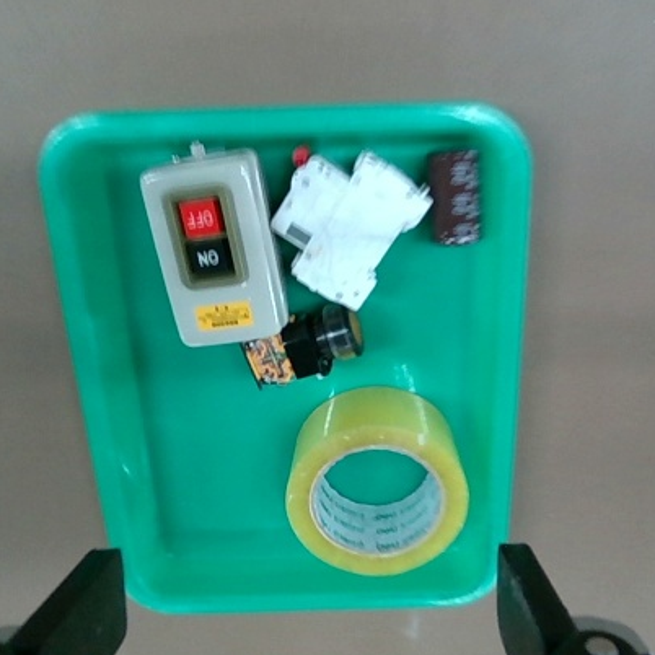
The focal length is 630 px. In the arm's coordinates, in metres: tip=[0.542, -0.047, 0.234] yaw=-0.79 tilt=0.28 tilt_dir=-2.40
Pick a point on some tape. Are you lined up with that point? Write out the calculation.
Tape: pixel (378, 479)
Spot straight below the gripper: (338, 304)
Gap right in the picture ≈ 0.023 m
Gap up in the picture ≈ -0.141 m
Picture right, in the arm's axes = (cos(yaw), sin(yaw)) = (cos(-0.79), sin(-0.79)) = (0.704, -0.710)
Picture up, in the arm's axes = (-sin(yaw), cos(yaw)) = (0.710, 0.704)
Move = gap right * picture right + gap up * picture up = 0.023 * (0.704, -0.710) + (-0.141) * (0.710, 0.704) = (-0.084, -0.116) m
Target = tip + move = (0.542, -0.047) + (-0.084, -0.116) = (0.458, -0.163) m
Length of the move = sqrt((-0.084)^2 + (-0.116)^2) = 0.143 m
Lined up (within 0.02 m)? 0.143 >= 0.02, so no
